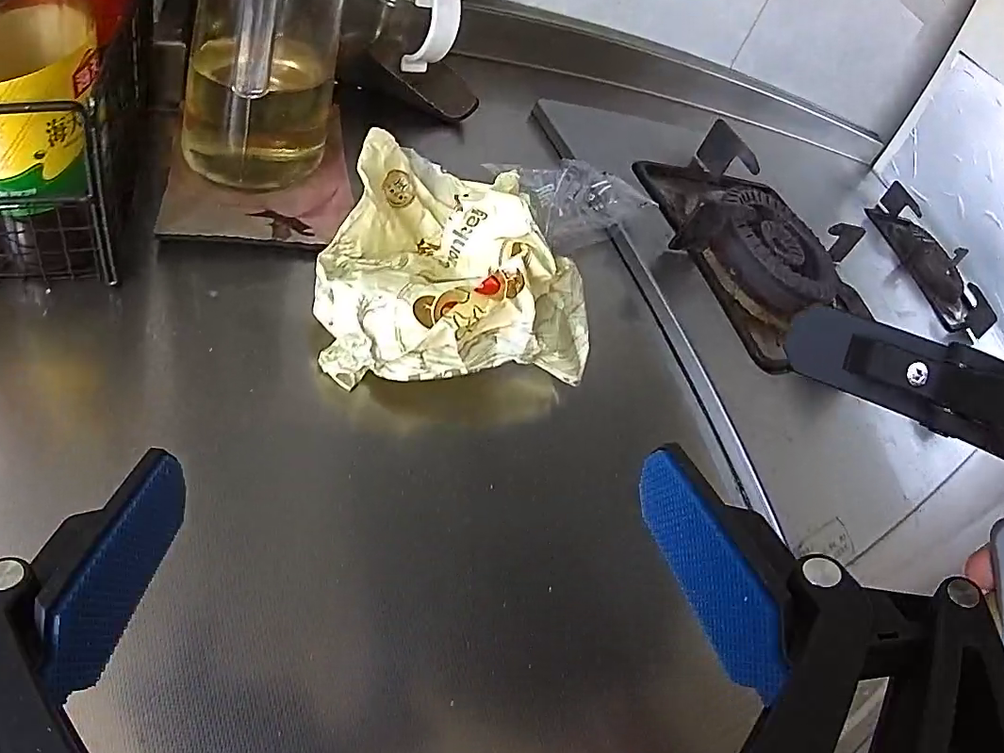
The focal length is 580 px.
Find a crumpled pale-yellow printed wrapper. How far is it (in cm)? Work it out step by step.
Position in the image: (450, 288)
Opposite edges: (317, 260), (554, 253)
Size in the image = √((554 - 317)² + (260 - 253)²) = 237 px
Actual size ≈ 9.9 cm
Depth = focal length · actual size / size in the image = 580 · 9.9 / 237 = 24.2 cm
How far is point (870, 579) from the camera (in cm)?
22.6
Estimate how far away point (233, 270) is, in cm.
25.9
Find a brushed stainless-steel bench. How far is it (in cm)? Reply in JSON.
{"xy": [322, 628], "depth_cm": 16.8}
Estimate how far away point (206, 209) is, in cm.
27.0
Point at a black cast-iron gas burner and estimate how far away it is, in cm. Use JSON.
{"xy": [761, 251], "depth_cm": 34.4}
